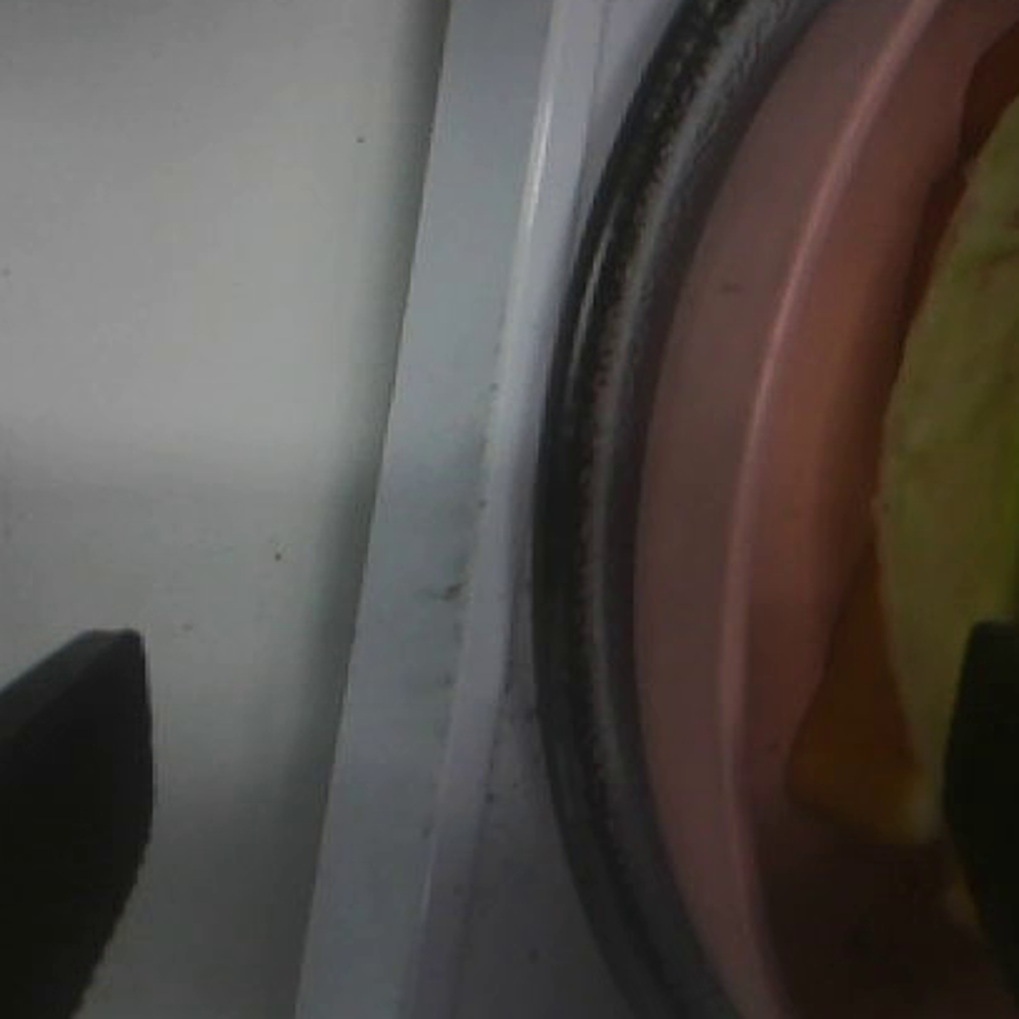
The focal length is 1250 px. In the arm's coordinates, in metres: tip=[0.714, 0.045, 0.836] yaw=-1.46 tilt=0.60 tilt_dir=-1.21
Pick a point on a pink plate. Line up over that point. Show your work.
Pink plate: pixel (822, 930)
Spot straight below the gripper: (220, 489)
Error right in the picture: about 0.061 m
Error up in the picture: about -0.058 m
Picture right, in the arm's axes = (cos(yaw), sin(yaw)) = (cos(-1.46), sin(-1.46)) = (0.111, -0.994)
Picture up, in the arm's axes = (-sin(yaw), cos(yaw)) = (0.994, 0.111)
Move = error right * picture right + error up * picture up = 0.061 * (0.111, -0.994) + (-0.058) * (0.994, 0.111) = (-0.051, -0.067) m
Target = tip + move = (0.714, 0.045) + (-0.051, -0.067) = (0.663, -0.022) m
Distance to move = sqrt((-0.051)^2 + (-0.067)^2) = 0.084 m
Lined up before moving (within 0.02 m)? 0.084 >= 0.02, so no
